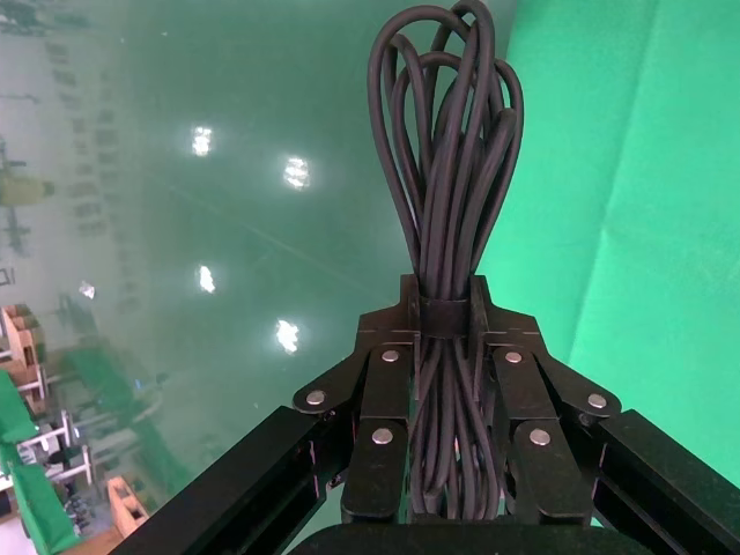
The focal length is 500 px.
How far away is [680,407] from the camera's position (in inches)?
14.63

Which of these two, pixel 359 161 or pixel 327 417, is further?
pixel 359 161

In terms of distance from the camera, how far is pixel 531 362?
0.387ft

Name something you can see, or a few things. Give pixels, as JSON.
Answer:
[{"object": "data cable", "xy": [444, 208]}]

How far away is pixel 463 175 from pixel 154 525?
0.363ft

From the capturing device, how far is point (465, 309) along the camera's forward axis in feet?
0.50

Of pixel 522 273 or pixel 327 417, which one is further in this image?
pixel 522 273

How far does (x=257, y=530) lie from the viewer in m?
0.09

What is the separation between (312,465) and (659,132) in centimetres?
35.6

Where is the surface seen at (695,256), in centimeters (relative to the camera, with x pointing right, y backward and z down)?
(23.6, -34.3, -1.6)

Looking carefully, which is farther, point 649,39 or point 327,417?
point 649,39

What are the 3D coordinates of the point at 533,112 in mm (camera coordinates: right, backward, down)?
(136, -408, -137)

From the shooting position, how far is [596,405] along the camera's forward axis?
10.3 cm

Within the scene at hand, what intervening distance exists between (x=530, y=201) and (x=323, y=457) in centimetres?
37.0

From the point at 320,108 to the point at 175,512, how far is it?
0.56 meters

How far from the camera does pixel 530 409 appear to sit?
0.327 ft

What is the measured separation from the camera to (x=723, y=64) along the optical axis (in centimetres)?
30.8

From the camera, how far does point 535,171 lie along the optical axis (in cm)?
41.8
